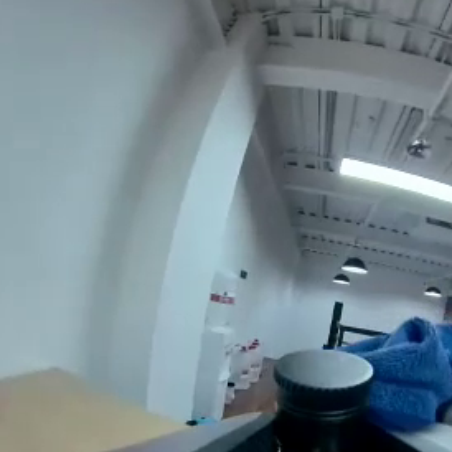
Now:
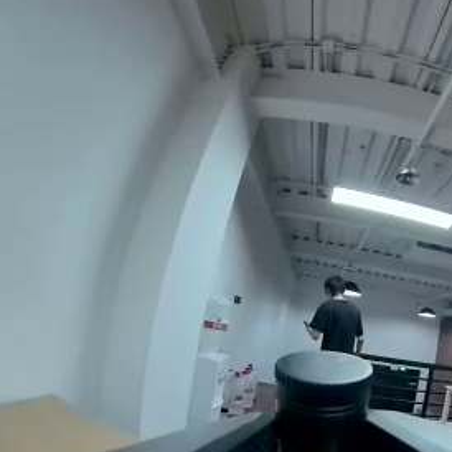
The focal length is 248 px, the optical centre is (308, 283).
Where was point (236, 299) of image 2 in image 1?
[242, 274]
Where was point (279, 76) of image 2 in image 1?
[286, 44]
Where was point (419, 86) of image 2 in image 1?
[432, 56]
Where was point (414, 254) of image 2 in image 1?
[422, 231]
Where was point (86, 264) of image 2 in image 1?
[91, 236]
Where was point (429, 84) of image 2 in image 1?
[442, 55]
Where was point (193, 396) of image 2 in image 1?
[201, 369]
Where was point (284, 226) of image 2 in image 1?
[290, 201]
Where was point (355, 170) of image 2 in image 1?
[364, 143]
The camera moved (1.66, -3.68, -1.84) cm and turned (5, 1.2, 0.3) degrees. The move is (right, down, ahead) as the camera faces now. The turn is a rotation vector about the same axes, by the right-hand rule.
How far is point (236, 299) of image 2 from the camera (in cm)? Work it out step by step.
Match in image 1: (242, 274)
Lens distortion: small
Corrected for the turn = (242, 274) rotated by (-5, -1.2, -0.3) degrees = (236, 296)
Shift in y = 296 - 299 = -3 px, too small to triangulate
Depth by eye ≈ 276.3 cm
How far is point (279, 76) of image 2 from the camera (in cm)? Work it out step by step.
Match in image 1: (286, 44)
Lens distortion: too large to triangulate
Depth by eye ≈ 148.4 cm
